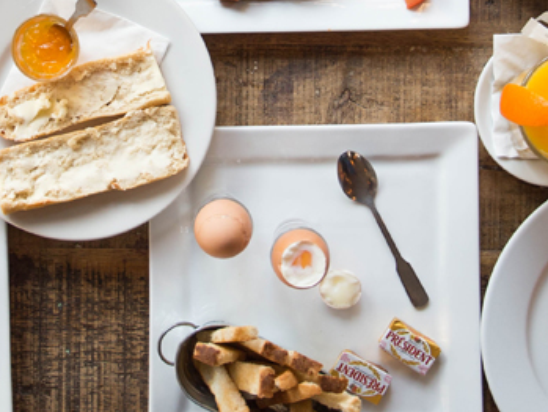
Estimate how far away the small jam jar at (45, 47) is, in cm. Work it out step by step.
Endpoints: (11, 46), (79, 46)
Real span ≈ 5.3 cm
Span in pixels = 79 − 11 = 68 px
Focal length ≈ 1270 px
Distance from the camera = focal length × real span / span in pixels = 1270 × 5.3 / 68 = 99.0 cm
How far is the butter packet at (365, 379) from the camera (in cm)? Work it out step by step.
Endpoints: (335, 363), (386, 391)
Real span ≈ 4.5 cm
Span in pixels = √((386 − 335)² + (391 − 363)²) = 58 px
Distance from the camera = focal length × real span / span in pixels = 1270 × 4.5 / 58 = 98.5 cm
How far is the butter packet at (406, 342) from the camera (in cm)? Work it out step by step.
Endpoints: (385, 330), (434, 362)
Real span ≈ 4.5 cm
Span in pixels = √((434 − 385)² + (362 − 330)²) = 59 px
Distance from the camera = focal length × real span / span in pixels = 1270 × 4.5 / 59 = 96.9 cm
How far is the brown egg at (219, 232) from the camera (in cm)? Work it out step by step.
Endpoints: (223, 198), (223, 258)
Real span ≈ 4.5 cm
Span in pixels = 258 − 198 = 60 px
Distance from the camera = focal length × real span / span in pixels = 1270 × 4.5 / 60 = 95.2 cm
